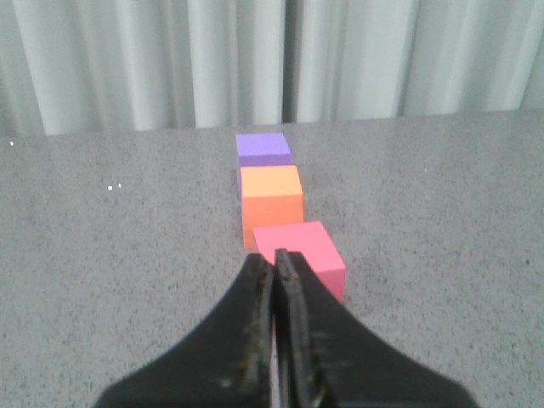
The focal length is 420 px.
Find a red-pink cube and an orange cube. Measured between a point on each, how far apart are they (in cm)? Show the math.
Red-pink cube: at (308, 238), depth ≈ 33.9 cm
Orange cube: at (273, 195), depth ≈ 39.5 cm
Offset in the image plane ≈ 4.4 cm
Depth offset = 39.5 - 33.9 = 5.6 cm
Distance = √(offset in the image plane² + depth offset²) = √(4.4² + 5.6²) = 7.1 cm
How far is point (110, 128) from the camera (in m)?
0.706
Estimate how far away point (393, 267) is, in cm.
40.3
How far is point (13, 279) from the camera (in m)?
0.381
